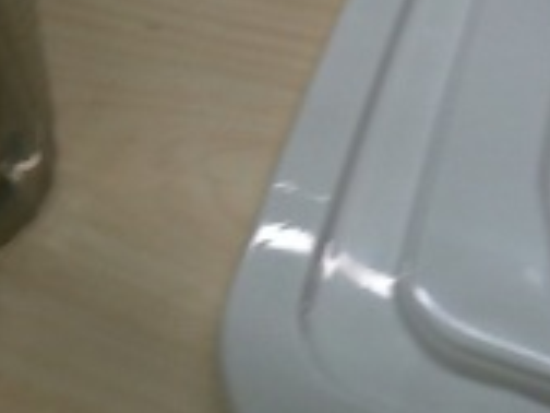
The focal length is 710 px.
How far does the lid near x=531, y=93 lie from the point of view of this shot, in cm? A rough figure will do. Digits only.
20
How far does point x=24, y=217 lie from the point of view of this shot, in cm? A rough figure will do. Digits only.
19
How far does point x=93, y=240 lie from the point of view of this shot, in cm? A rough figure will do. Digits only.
18
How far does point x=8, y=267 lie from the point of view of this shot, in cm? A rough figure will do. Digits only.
18
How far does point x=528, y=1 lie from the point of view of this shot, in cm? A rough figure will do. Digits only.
21
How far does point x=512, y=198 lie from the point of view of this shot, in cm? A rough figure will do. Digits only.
18
